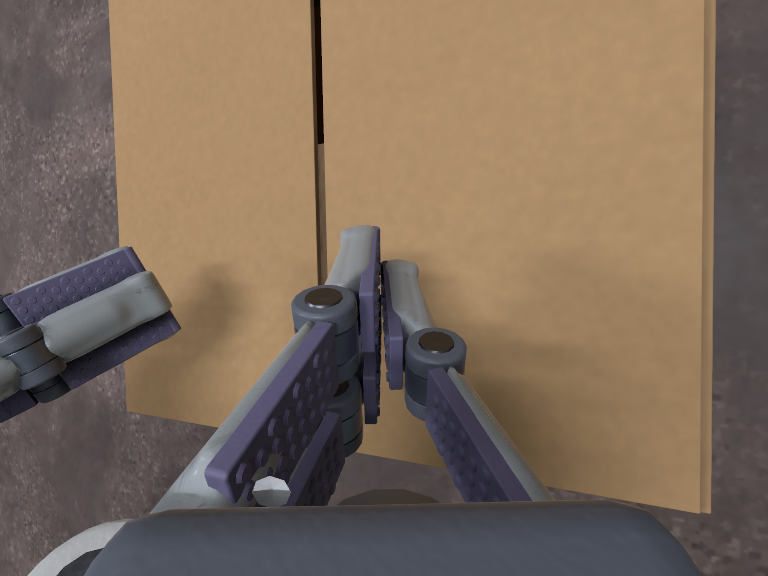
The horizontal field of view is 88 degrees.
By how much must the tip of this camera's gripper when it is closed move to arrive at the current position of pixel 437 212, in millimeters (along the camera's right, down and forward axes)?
(26, -41, 54)

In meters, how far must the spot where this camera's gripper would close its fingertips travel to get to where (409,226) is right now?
0.071

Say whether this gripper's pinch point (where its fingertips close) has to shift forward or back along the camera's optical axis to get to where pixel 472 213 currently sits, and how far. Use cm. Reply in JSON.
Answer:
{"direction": "forward", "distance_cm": 4.8}

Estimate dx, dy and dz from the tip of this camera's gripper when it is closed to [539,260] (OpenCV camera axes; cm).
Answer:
(6.8, -1.7, 3.7)

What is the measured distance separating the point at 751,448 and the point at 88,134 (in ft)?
3.185

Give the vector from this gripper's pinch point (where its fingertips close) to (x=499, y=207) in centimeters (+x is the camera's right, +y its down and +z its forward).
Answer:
(5.2, -4.1, 4.3)

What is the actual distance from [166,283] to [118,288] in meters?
0.100

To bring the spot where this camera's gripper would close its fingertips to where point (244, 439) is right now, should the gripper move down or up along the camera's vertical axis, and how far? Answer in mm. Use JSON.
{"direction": "down", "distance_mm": 16}

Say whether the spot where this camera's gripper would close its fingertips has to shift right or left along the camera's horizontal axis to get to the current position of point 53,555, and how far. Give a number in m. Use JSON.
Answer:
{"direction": "left", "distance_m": 0.034}

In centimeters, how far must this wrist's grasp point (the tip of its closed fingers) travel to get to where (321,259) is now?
9.5

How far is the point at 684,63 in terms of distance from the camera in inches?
5.80

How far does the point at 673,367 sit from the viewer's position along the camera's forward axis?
0.153 m

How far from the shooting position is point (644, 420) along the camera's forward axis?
0.157m

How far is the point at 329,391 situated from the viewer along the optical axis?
0.084m

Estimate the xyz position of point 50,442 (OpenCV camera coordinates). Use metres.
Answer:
(-0.638, 0.296, 0.757)

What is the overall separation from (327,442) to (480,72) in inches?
6.57

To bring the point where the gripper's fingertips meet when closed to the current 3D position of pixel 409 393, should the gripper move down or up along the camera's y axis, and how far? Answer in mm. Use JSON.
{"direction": "down", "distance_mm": 21}

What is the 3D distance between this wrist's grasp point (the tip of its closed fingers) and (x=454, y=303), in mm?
63

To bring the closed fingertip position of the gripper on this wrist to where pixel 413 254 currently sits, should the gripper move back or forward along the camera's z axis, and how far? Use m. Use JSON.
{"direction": "forward", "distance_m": 0.060}

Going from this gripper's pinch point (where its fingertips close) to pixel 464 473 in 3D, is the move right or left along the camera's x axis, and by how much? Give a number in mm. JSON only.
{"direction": "right", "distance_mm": 17}
